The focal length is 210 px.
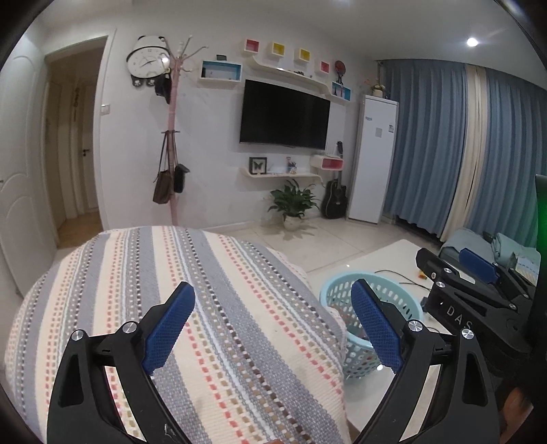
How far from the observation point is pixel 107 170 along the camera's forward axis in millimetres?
1302

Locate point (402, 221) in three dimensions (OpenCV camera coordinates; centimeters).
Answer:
(186.4, -6.5, 264.0)

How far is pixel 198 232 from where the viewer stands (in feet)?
1.565

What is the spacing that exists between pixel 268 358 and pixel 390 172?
2734 mm

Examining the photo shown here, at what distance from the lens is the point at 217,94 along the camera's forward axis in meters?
1.549

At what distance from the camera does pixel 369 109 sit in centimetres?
212.5

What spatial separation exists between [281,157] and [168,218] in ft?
4.260

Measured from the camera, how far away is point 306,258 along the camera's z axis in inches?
71.19

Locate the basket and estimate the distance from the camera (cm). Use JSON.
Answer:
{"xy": [356, 359], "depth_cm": 36.1}

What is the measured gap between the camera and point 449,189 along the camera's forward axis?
6.114 feet

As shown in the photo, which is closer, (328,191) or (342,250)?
(342,250)

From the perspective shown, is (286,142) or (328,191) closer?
(286,142)

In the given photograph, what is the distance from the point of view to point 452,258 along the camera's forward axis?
116.7 cm

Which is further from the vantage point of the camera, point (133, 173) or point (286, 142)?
point (286, 142)

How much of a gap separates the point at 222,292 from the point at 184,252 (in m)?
0.141

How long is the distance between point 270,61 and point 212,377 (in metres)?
2.348

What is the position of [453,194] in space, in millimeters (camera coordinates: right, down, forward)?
(2169, -381, 1832)

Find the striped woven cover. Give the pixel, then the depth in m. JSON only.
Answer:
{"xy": [222, 290], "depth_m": 0.325}

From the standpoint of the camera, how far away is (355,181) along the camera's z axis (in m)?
2.522
